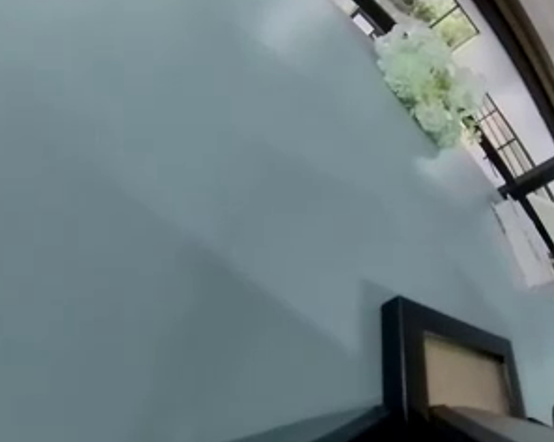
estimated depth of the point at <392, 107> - 0.289 m
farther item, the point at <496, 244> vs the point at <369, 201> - the point at <496, 244>
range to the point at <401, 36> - 0.306 m
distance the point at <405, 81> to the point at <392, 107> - 0.057 m
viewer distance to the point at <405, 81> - 0.309 m
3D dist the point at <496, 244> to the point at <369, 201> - 0.265 m
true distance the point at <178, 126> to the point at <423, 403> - 0.153 m
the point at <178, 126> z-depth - 0.122 m
